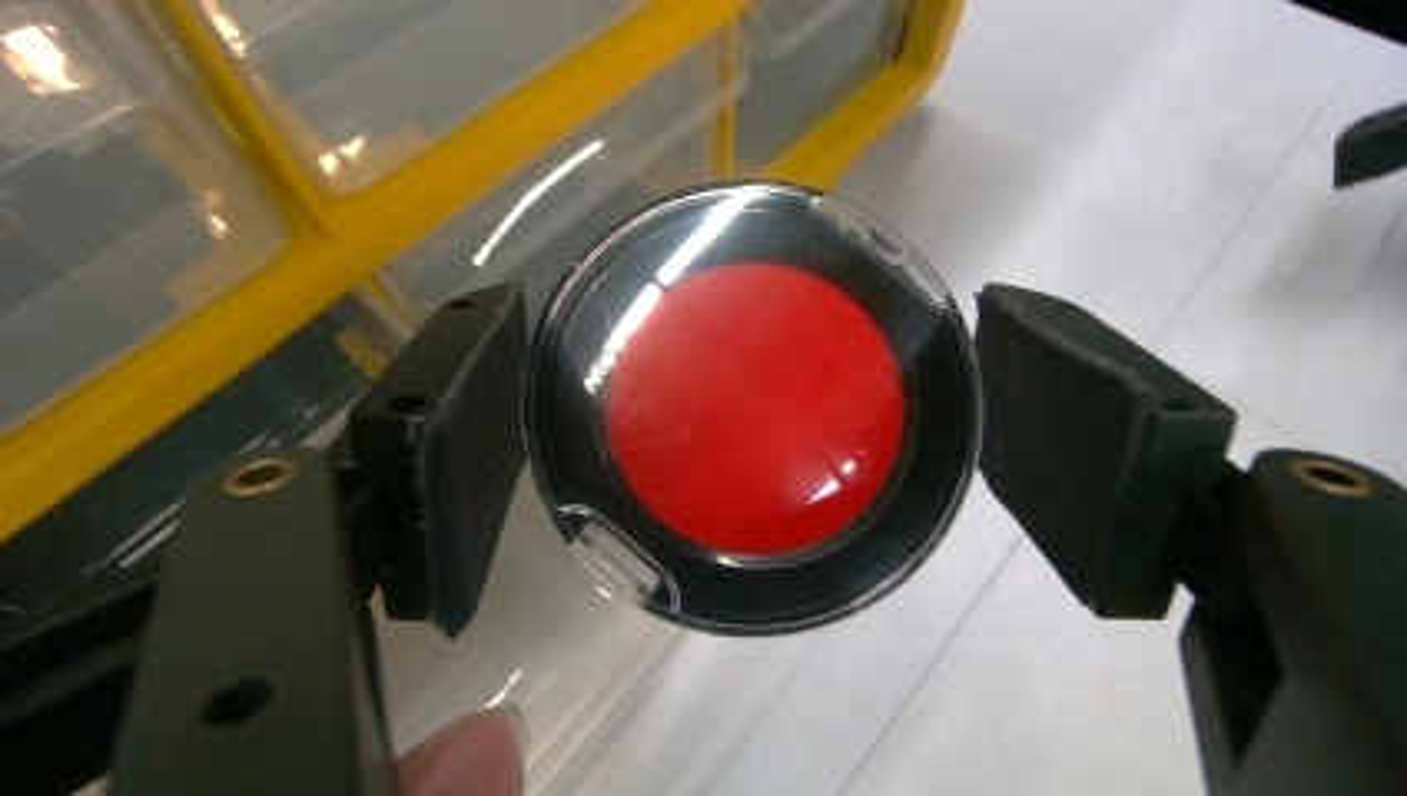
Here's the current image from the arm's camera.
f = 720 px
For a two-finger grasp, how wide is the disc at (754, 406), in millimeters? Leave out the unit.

57

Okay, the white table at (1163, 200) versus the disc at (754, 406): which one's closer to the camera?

disc

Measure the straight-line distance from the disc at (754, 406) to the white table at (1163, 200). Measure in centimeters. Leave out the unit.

30.8

